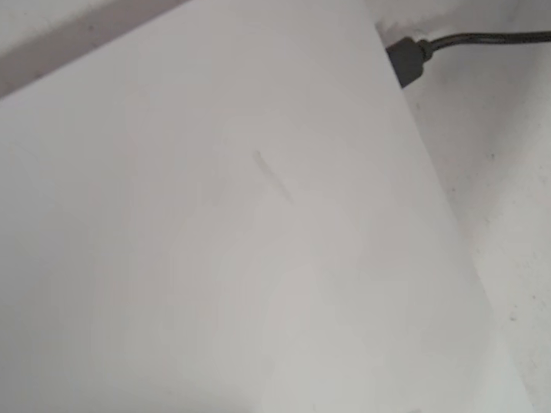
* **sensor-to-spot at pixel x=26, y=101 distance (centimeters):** 8
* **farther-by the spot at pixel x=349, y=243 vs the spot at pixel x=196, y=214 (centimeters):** 2
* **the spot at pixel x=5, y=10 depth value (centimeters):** 9
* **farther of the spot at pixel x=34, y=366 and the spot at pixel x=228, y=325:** spot at pixel x=228, y=325
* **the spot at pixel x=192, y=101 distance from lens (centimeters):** 10
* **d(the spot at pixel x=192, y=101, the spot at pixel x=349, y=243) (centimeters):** 5
